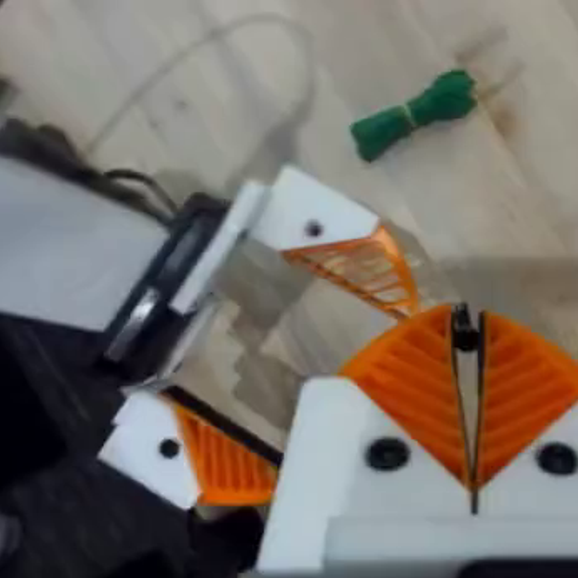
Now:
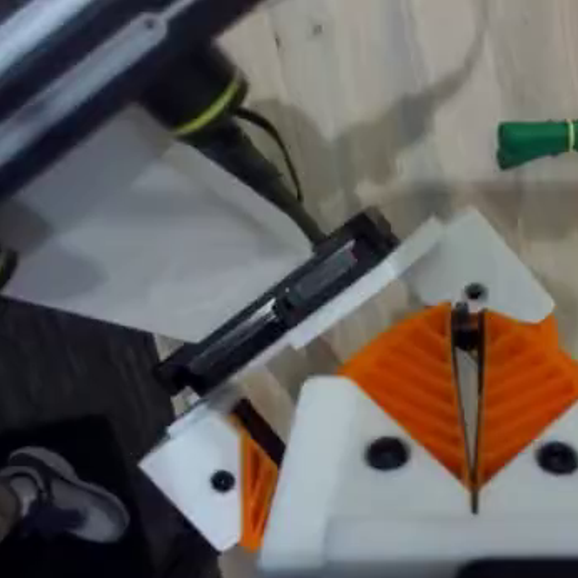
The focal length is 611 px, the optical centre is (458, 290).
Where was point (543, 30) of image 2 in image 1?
[361, 41]
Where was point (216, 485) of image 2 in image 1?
[164, 453]
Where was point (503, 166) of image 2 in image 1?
[368, 159]
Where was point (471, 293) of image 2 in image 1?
[311, 230]
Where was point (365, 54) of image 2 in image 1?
[225, 110]
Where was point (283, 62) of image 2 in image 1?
[162, 140]
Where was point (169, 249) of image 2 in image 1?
[28, 241]
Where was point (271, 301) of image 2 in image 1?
[154, 286]
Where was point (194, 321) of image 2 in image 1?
[84, 309]
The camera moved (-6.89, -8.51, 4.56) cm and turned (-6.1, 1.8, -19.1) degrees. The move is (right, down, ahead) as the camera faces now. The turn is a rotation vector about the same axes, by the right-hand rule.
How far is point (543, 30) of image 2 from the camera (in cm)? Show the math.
In image 1: (361, 41)
Lens distortion: small
With the camera's turn undone = (361, 41) rotated by (6.1, -1.8, 19.1) degrees = (439, -61)
Parallax in x = 439 − 543 = -104 px
Pixels from centre = 439 − 458 = -19 px
Depth = (focal length × move right − pixels from centre × move ahead) / parallax = (611 × (-6.89) − (-19) × 4.56) / (-104) = (-4209.79 − (-86.64)) / (-104) = -4123.15 / (-104) = 39.6 cm
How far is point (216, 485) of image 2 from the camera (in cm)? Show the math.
In image 1: (164, 453)
Lens distortion: small
With the camera's turn undone = (164, 453) rotated by (6.1, -1.8, 19.1) degrees = (118, 281)
Parallax in y = 281 − 485 = -204 px
Pixels from centre = 281 − 290 = -9 px
Depth = (focal length × move down − pixels from centre × move ahead) / parallax = (611 × (-8.51) − (-9) × 4.56) / (-204) = (-5199.61 − (-41.04)) / (-204) = -5158.57 / (-204) = 25.3 cm
